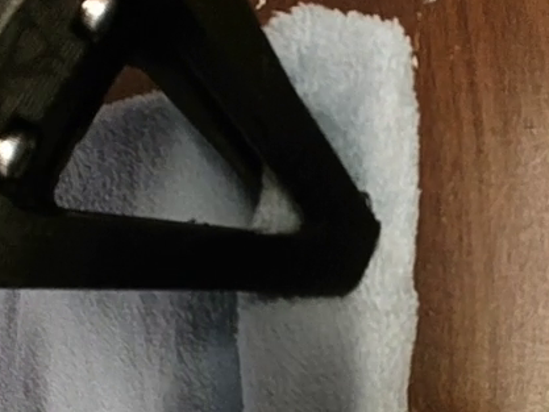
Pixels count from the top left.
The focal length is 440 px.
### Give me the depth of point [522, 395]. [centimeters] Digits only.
8.9

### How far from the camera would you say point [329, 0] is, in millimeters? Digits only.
128

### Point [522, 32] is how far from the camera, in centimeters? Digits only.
10.6

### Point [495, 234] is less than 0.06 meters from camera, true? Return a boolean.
false

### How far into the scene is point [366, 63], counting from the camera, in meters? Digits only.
0.107

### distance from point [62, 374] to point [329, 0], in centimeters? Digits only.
14.5

